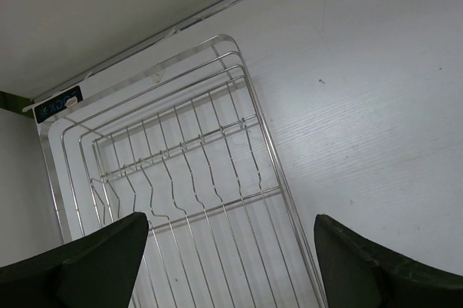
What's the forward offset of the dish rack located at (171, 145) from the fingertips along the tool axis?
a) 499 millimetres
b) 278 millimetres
b
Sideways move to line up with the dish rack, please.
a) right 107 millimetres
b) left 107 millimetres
b
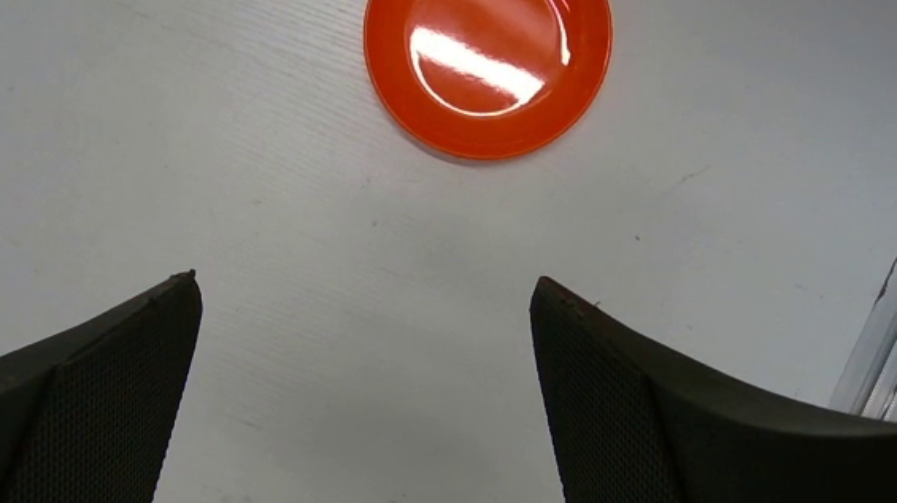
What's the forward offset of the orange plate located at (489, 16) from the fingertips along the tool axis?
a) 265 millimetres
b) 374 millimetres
a
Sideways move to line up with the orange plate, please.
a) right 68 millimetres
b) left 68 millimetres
a
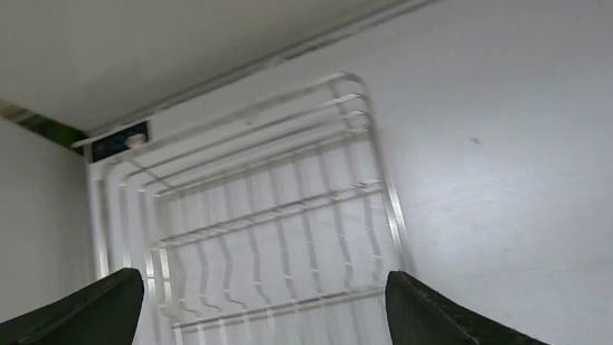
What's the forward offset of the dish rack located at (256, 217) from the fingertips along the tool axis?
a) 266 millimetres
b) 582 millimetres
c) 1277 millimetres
a
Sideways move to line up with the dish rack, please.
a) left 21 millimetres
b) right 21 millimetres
a
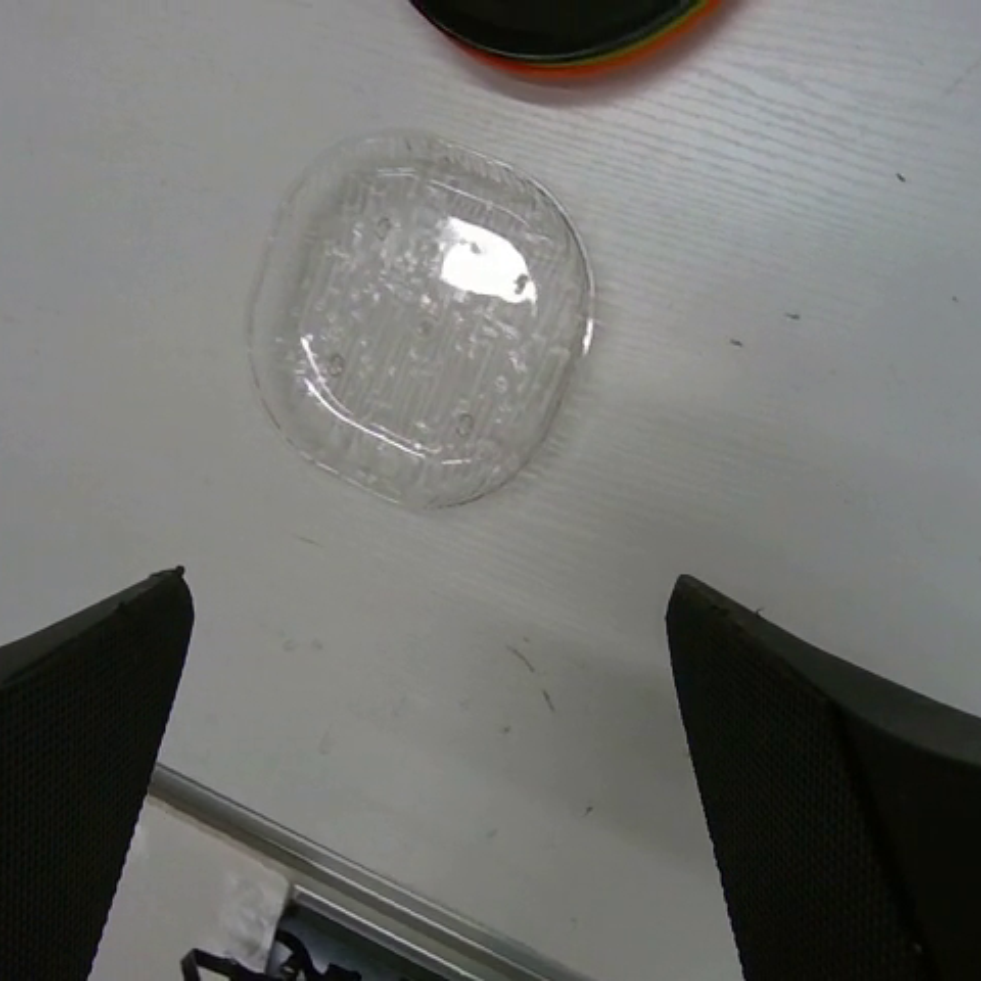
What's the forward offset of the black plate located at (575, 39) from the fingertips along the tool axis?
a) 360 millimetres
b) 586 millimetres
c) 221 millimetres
c
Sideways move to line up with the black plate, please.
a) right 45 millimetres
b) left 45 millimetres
a
